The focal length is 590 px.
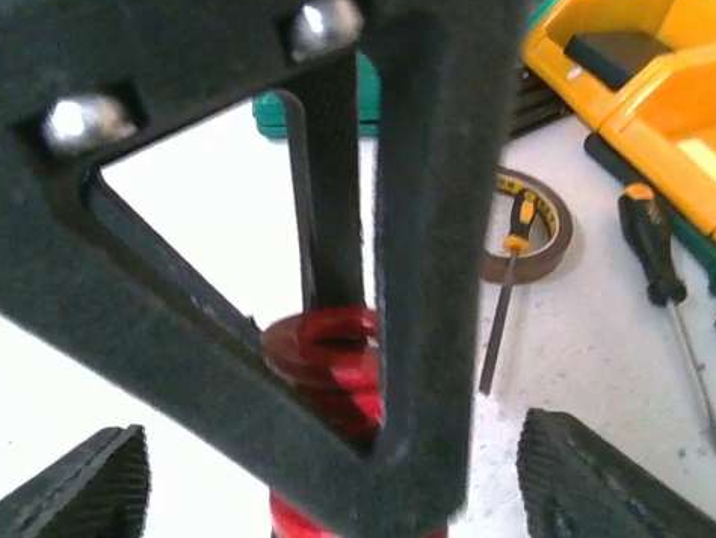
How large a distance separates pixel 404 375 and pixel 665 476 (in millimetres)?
325

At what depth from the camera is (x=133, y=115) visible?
5.1cm

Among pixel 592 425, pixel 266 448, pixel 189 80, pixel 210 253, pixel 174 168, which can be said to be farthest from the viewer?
pixel 174 168

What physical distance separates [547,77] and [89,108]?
1.713 ft

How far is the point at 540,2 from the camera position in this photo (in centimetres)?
55.5

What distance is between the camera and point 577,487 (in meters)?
0.072

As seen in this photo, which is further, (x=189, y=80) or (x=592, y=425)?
(x=592, y=425)

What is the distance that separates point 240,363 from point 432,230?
2.6 cm

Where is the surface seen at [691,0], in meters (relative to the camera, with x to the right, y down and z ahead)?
(0.304, -0.245, 0.543)

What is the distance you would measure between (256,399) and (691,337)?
397 mm

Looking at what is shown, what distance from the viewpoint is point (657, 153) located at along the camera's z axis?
44.4 centimetres

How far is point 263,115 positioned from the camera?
45.0 cm

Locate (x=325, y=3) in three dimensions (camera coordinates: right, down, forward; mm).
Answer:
(-3, -23, 50)

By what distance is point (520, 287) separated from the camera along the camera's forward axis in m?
0.406

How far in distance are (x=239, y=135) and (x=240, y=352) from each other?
0.432m

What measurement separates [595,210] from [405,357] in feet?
1.397

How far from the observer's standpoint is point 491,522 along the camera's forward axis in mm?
312

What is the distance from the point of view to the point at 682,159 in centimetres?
43.6

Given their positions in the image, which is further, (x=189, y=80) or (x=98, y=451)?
(x=98, y=451)

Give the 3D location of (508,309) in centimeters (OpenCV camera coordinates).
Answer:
(9.8, 2.6, 39.3)

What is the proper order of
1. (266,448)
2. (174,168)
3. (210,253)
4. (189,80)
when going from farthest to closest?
(174,168) → (210,253) → (266,448) → (189,80)

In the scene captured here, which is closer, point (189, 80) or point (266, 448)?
point (189, 80)

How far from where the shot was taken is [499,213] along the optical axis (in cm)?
44.3
